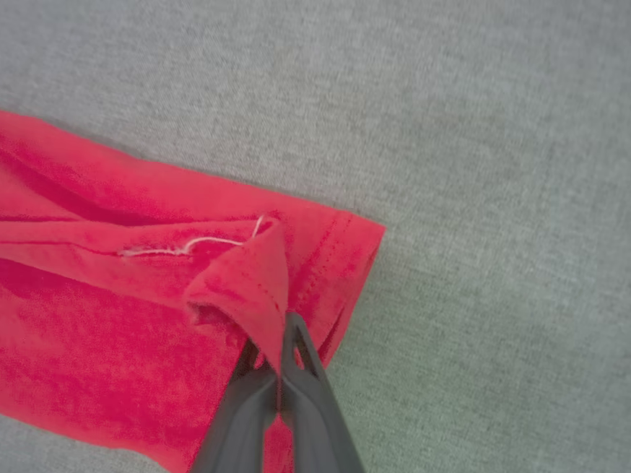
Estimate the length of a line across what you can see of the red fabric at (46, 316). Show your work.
Physical size: about 12.1 cm
Edge pixels: (16, 418), (98, 144)
Apparent size = sqrt((98 - 16)^2 + (418 - 144)^2) = 286 px
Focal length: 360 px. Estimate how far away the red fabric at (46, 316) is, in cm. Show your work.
Distance from the camera = focal length * physical size / apparent size = 360 * 12.1 / 286 = 15.2 cm
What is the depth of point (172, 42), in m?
0.151
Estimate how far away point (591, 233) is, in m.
0.127
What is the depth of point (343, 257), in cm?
12.8
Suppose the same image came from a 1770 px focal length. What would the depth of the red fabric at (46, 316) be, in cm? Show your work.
Distance from the camera = focal length * physical size / apparent size = 1770 * 12.1 / 286 = 74.9 cm
